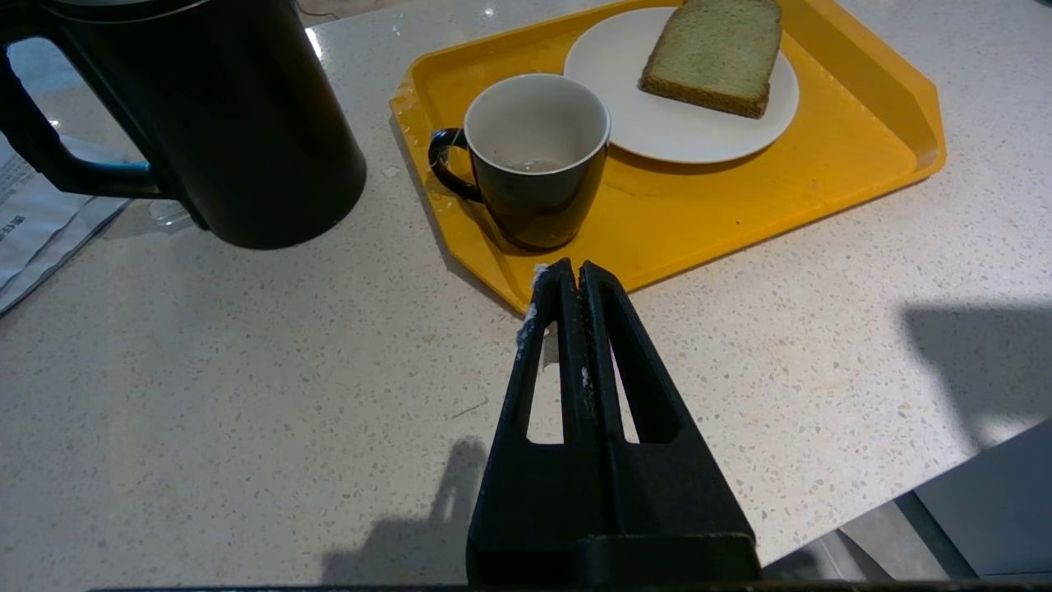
A vertical line starts at the photo's centre and slides sideways. To cross the kettle before reaching a side edge, which way should it slide, left or right?
Options: left | right
=> left
After a 180-degree roll of the camera about its lens axis, is the mug pictured to the right or left of the kettle?
Options: right | left
=> left
